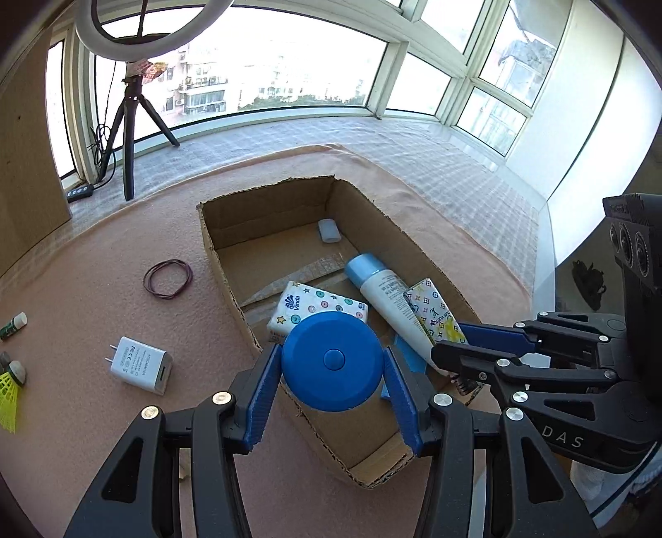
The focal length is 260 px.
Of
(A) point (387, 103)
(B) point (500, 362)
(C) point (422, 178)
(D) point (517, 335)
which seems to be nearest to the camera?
(B) point (500, 362)

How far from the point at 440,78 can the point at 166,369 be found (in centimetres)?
150.5

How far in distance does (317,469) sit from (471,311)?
0.18 meters

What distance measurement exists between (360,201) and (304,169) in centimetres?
18.4

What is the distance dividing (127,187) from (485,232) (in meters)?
0.64

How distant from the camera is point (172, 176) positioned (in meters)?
0.33

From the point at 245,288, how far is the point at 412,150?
0.64 meters

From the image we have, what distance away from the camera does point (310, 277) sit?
25.7cm

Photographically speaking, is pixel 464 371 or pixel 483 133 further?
pixel 483 133

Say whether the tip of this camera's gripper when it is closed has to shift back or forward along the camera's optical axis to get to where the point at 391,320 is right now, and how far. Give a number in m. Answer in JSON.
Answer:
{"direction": "forward", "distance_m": 0.089}

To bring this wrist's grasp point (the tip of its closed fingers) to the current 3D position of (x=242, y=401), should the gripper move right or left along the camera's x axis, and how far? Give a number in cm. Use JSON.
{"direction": "left", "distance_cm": 3.0}

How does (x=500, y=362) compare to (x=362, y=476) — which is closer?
(x=500, y=362)

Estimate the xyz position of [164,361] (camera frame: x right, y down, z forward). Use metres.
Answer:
(-0.130, 0.060, 0.162)

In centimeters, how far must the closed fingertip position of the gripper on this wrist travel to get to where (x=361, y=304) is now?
9.5

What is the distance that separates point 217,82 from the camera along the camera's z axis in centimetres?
39.1

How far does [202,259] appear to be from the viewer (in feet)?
0.81

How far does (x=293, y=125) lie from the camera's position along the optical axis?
54.6 centimetres

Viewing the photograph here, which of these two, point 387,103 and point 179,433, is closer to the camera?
point 179,433

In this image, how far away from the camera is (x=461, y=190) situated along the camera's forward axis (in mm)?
546

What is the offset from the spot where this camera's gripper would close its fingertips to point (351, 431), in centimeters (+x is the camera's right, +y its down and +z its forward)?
(1.6, 8.1, 4.8)

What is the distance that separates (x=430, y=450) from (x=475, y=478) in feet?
0.67

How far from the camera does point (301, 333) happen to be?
0.12 meters

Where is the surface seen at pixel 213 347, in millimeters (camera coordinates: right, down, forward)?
(-101, 53, 197)

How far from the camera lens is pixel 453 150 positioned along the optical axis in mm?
795

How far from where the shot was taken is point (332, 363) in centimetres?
11.3

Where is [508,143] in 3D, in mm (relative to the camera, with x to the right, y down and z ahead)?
(1041, -831, 1072)

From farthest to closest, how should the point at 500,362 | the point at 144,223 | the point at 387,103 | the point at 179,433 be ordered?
the point at 387,103 → the point at 144,223 → the point at 500,362 → the point at 179,433
